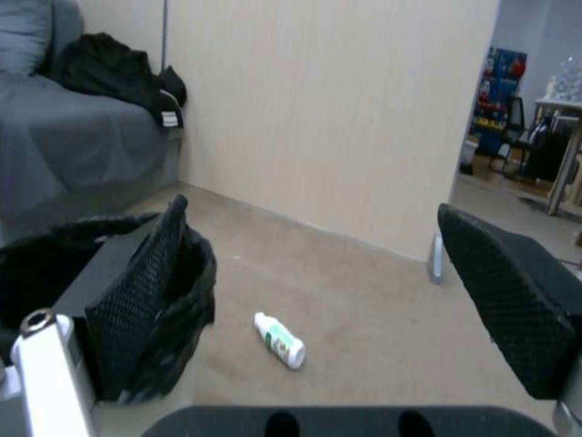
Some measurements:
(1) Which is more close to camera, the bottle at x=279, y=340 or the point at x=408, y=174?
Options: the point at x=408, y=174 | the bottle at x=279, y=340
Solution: the bottle at x=279, y=340
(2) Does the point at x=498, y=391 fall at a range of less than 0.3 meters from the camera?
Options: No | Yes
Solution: No
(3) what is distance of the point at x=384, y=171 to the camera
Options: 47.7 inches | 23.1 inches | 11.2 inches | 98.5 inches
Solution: 47.7 inches
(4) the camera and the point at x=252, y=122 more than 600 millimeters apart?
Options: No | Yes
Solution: Yes
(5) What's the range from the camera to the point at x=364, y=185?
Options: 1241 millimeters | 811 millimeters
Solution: 1241 millimeters
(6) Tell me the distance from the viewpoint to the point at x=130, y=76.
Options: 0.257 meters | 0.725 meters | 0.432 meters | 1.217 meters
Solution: 1.217 meters
